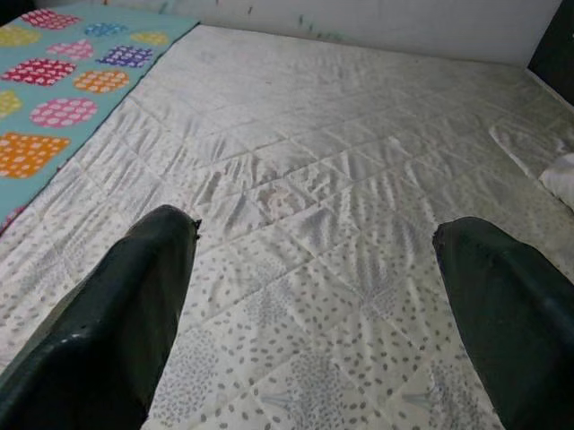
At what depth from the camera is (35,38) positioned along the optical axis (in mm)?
1067

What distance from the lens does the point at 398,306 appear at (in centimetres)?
50.0

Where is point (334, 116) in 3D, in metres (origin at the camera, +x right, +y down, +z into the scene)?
(0.118, -0.237, 0.910)

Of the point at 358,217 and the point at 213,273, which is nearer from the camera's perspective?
the point at 213,273

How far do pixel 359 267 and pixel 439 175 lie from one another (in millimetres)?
342

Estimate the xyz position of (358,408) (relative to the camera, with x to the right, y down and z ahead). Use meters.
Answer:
(0.077, 0.218, 0.396)

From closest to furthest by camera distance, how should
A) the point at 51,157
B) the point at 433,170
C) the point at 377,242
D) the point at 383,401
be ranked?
1. the point at 383,401
2. the point at 377,242
3. the point at 51,157
4. the point at 433,170

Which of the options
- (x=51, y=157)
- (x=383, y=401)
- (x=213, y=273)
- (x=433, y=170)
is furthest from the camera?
(x=433, y=170)

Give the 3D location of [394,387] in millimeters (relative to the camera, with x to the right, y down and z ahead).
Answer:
(123, 204, 417)

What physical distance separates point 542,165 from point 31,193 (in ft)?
3.44

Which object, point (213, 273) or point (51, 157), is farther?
point (51, 157)

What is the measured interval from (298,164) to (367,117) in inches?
11.70

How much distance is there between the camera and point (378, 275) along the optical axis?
539 millimetres

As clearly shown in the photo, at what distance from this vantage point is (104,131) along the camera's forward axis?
0.76m

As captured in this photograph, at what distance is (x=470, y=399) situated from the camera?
0.42 metres

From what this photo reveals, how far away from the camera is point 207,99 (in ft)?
2.96

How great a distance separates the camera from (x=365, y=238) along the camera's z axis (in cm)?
59.4

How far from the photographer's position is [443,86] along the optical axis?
3.731ft

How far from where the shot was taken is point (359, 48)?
4.323ft

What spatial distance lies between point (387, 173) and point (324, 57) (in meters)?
0.65

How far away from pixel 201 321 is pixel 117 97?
658mm

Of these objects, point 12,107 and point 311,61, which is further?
point 311,61

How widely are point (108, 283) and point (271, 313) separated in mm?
428
